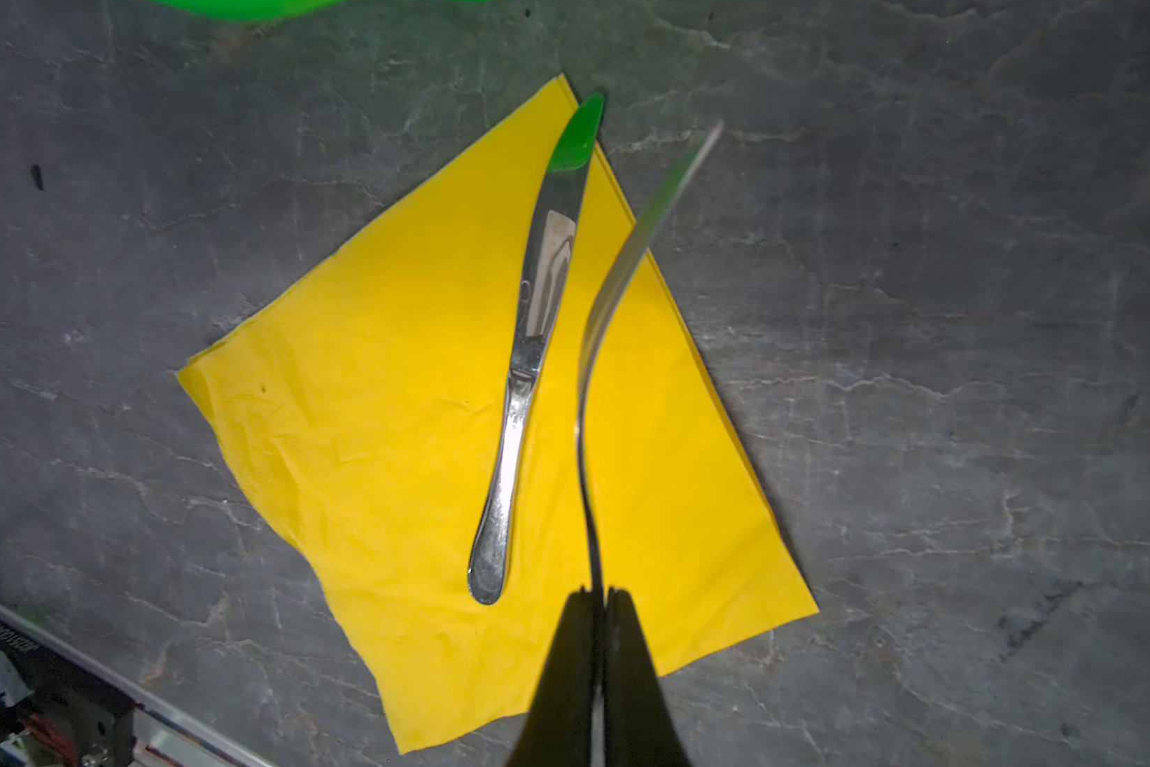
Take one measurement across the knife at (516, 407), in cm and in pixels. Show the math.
True span: about 18.5 cm
Edge pixels: (477, 601), (578, 107)
Span in pixels = sqrt((578 - 477)^2 + (601 - 107)^2) = 504 px
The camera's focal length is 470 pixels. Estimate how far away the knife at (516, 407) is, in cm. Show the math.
Distance = focal length * true span / span in pixels = 470 * 18.5 / 504 = 17.3 cm
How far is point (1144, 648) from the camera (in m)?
0.149
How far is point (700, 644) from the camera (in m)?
0.181
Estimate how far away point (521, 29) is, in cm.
15.5
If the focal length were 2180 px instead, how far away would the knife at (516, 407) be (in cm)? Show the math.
Distance = focal length * true span / span in pixels = 2180 * 18.5 / 504 = 80.0 cm
